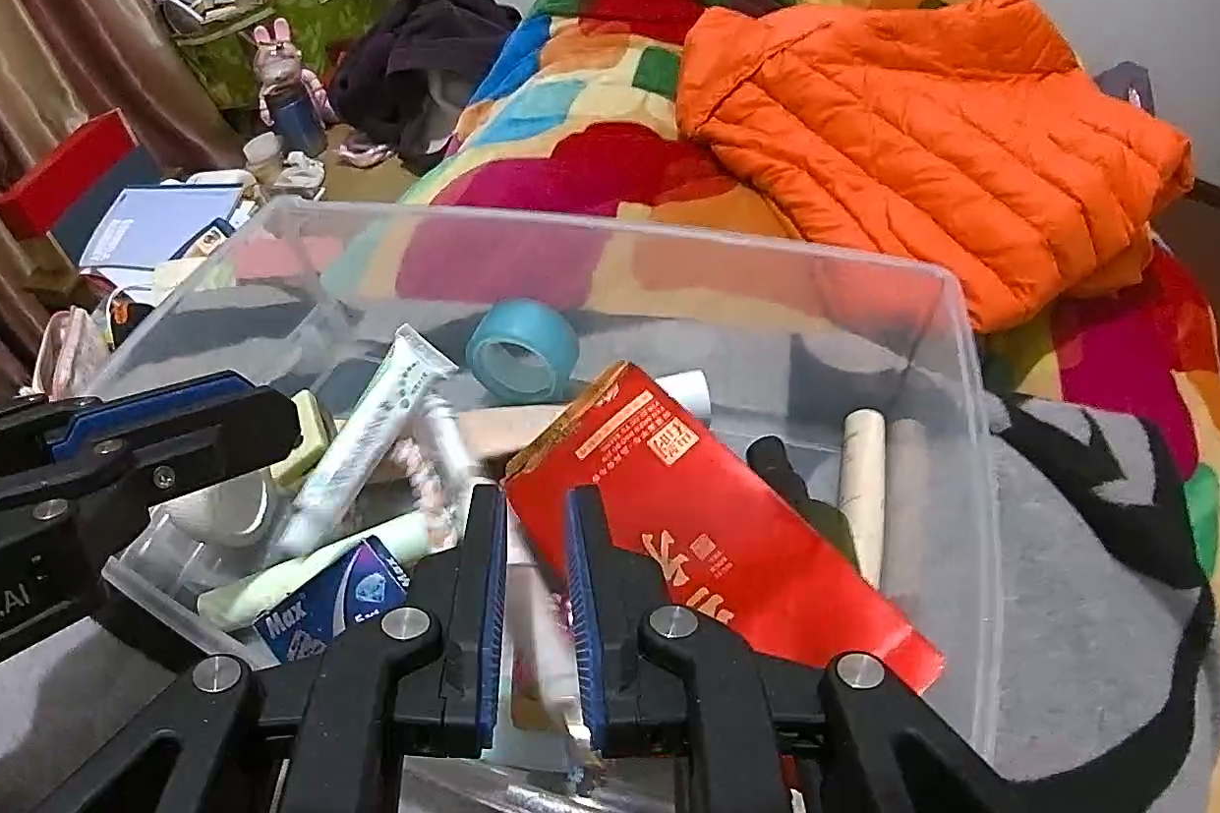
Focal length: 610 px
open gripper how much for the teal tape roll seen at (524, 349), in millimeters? It measures about 43 millimeters.
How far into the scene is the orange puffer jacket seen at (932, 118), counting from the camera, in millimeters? Close to 353 millimeters.
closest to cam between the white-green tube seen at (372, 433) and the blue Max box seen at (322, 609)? I'd say the blue Max box.
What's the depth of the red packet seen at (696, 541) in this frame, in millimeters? I'd estimate 135 millimeters.
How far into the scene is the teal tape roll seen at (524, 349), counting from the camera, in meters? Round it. Estimated at 0.22 meters.
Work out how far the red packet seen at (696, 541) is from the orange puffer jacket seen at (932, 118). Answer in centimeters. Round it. That's roughly 41 centimeters.
